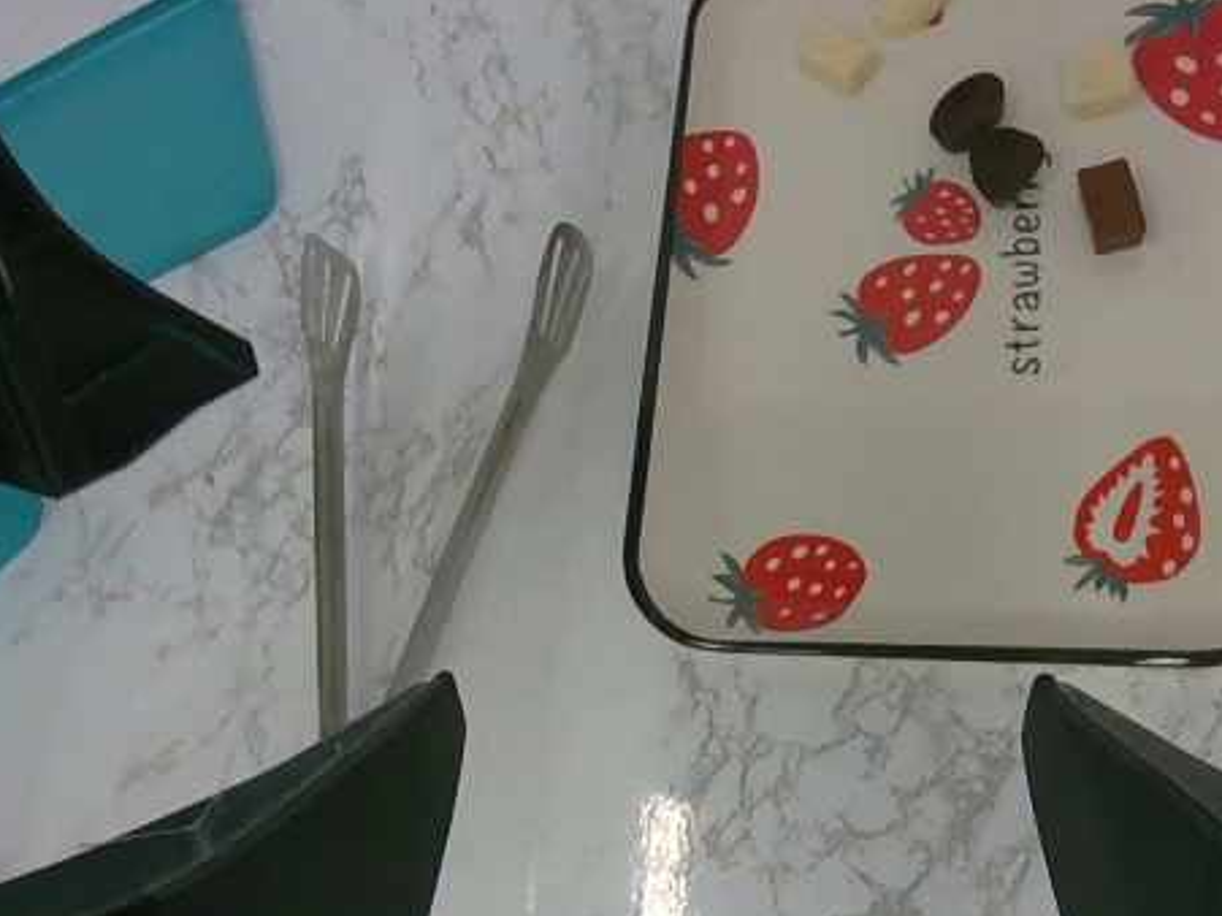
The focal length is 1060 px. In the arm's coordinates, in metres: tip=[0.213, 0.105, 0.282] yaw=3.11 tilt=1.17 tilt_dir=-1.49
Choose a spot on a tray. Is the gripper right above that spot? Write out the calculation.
Tray: at (974, 532)
Going straight down, the gripper lands at: (932, 816)
Gap right in the image ≈ 0.024 m
Gap up in the image ≈ 0.110 m
Image right, in the arm's axes = (cos(yaw), sin(yaw)) = (cos(3.11), sin(3.11)) = (-1.000, 0.032)
Image up, in the arm's axes = (-sin(yaw), cos(yaw)) = (-0.032, -1.000)
Move = gap right × image right + gap up × image up = 0.024 × (-1.000, 0.032) + 0.110 × (-0.032, -1.000) = (-0.028, -0.109) m
Goal = tip + move = (0.213, 0.105) + (-0.028, -0.109) = (0.185, -0.004) m
Distance to move = √((-0.028)² + (-0.109)²) = 0.113 m
Lined up (within 0.02 m)? 0.113 ≥ 0.02, so no
